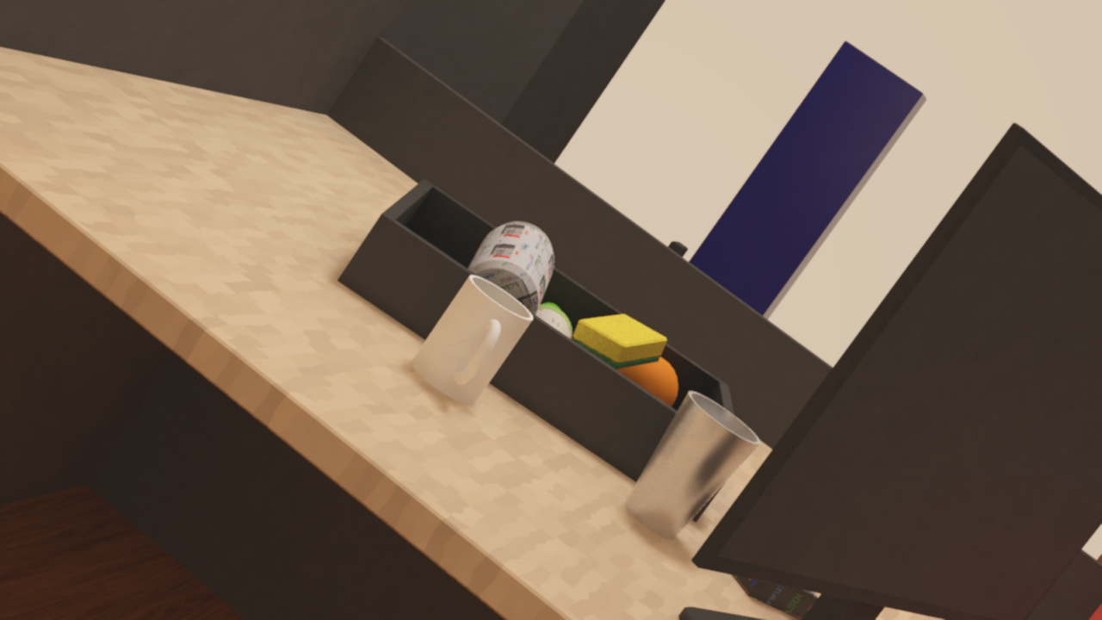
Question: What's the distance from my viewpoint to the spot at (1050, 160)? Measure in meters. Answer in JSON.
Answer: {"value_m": 1.08}

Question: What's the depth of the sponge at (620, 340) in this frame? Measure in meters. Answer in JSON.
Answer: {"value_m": 1.66}

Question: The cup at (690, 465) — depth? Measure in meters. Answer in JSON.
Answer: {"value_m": 1.45}

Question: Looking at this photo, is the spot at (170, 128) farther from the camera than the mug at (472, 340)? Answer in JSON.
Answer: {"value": true}

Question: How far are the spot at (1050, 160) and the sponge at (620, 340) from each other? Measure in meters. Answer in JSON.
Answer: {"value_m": 0.65}

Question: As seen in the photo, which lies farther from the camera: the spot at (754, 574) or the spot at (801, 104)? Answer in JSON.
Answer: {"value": "spot at (801, 104)"}

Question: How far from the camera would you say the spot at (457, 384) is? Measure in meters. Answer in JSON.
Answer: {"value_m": 1.45}

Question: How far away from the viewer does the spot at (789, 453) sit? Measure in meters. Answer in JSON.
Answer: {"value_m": 1.09}

